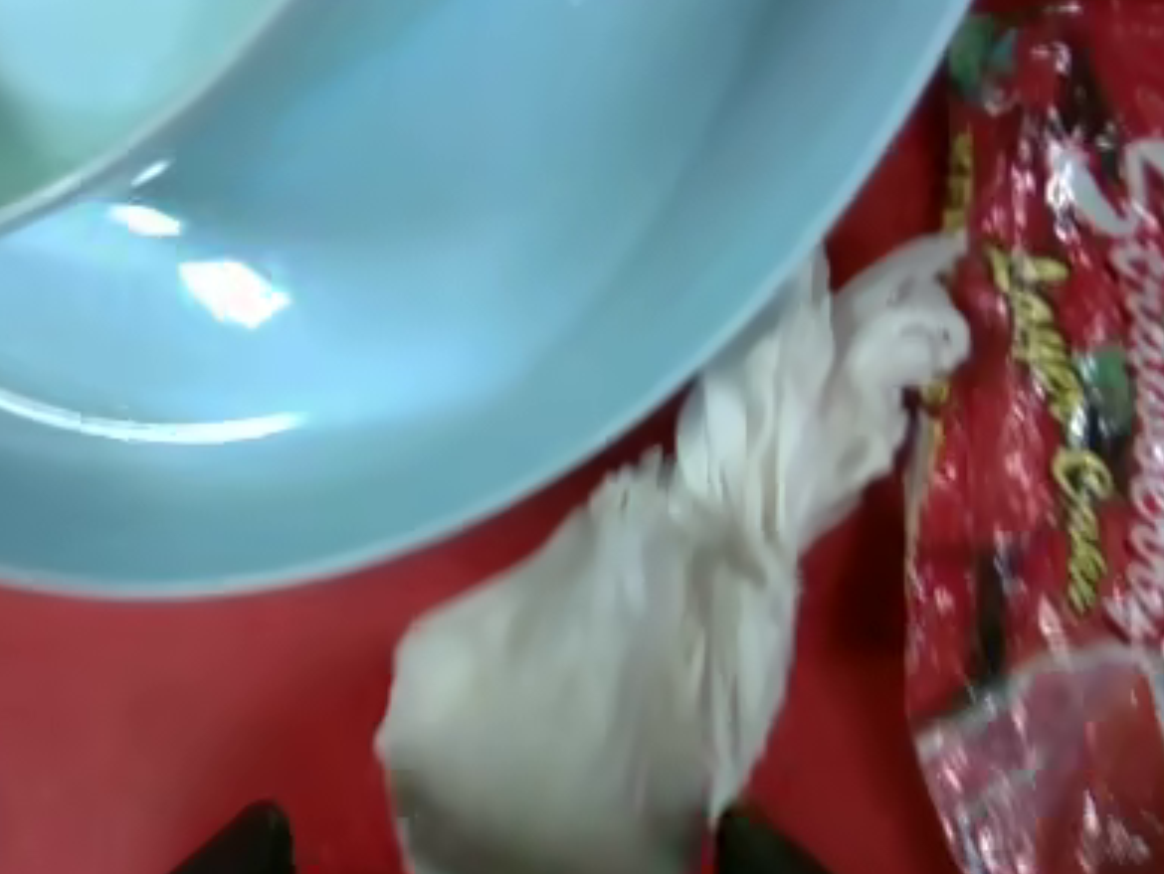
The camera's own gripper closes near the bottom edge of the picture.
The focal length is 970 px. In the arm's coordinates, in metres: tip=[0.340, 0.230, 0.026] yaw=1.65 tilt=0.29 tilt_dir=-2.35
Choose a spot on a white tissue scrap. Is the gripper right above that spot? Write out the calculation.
White tissue scrap: pixel (592, 675)
Going straight down, the gripper lands at: (512, 812)
Gap right in the image ≈ 0.007 m
Gap up in the image ≈ 0.015 m
Image right, in the arm's axes = (cos(yaw), sin(yaw)) = (cos(1.65), sin(1.65)) = (-0.079, 0.997)
Image up, in the arm's axes = (-sin(yaw), cos(yaw)) = (-0.997, -0.079)
Move = gap right × image right + gap up × image up = 0.007 × (-0.079, 0.997) + 0.015 × (-0.997, -0.079) = (-0.016, 0.006) m
New position = tip + move = (0.340, 0.230) + (-0.016, 0.006) = (0.324, 0.236) m
Distance to move = √((-0.016)² + 0.006²) = 0.017 m
Lined up (within 0.02 m)? 0.017 < 0.02, so yes
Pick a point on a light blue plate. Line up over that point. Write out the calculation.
Light blue plate: pixel (234, 380)
Going straight down, the gripper lands at: (512, 812)
Gap right in the image ≈ -0.042 m
Gap up in the image ≈ 0.041 m
Image right, in the arm's axes = (cos(yaw), sin(yaw)) = (cos(1.65), sin(1.65)) = (-0.079, 0.997)
Image up, in the arm's axes = (-sin(yaw), cos(yaw)) = (-0.997, -0.079)
Move = gap right × image right + gap up × image up = -0.042 × (-0.079, 0.997) + 0.041 × (-0.997, -0.079) = (-0.038, -0.045) m
New position = tip + move = (0.340, 0.230) + (-0.038, -0.045) = (0.302, 0.185) m
Distance to move = √((-0.038)² + (-0.045)²) = 0.059 m
Lined up before moving (within 0.02 m)? 0.059 ≥ 0.02, so no
